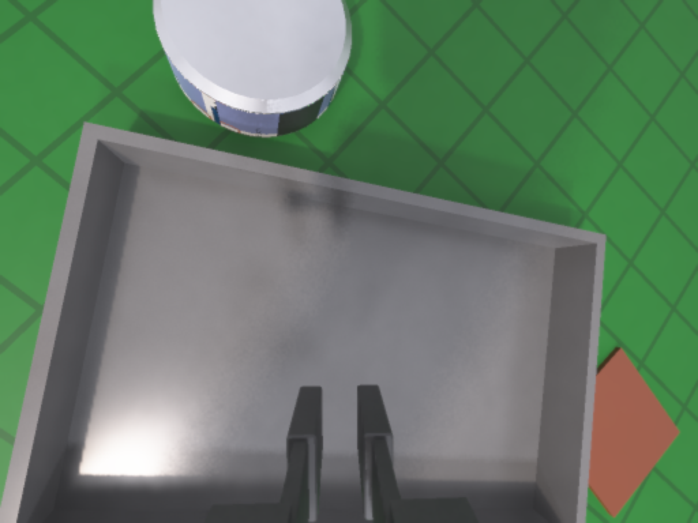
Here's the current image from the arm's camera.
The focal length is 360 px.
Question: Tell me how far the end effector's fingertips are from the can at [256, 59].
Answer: Something like 14.7 cm.

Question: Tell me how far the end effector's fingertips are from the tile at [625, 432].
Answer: Something like 21.5 cm.

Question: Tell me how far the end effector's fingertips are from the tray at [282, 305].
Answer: Something like 7.5 cm.

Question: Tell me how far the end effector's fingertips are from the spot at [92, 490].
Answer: Something like 12.5 cm.

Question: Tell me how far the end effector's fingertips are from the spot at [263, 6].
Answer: Something like 17.0 cm.

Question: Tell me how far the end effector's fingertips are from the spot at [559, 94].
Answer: Something like 24.3 cm.

